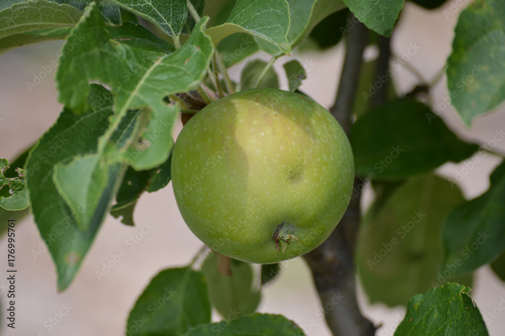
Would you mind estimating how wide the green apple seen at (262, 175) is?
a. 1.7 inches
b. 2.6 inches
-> b
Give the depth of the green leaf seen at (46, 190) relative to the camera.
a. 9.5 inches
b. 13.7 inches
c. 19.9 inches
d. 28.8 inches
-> a
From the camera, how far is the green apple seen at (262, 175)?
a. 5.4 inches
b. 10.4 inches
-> b
